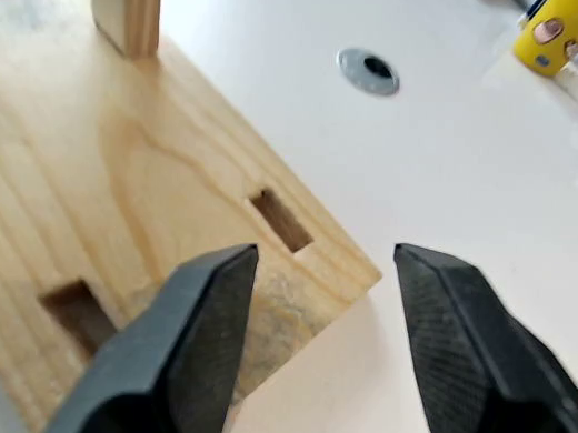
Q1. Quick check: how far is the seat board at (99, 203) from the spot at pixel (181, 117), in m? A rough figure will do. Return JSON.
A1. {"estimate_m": 0.06}

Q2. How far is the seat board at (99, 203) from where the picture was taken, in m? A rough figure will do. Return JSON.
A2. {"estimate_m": 0.13}

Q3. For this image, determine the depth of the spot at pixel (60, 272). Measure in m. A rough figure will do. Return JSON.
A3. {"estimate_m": 0.11}

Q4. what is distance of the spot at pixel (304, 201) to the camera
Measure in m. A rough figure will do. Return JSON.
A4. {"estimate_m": 0.16}

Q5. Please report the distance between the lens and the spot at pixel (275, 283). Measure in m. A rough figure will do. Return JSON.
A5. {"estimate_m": 0.13}

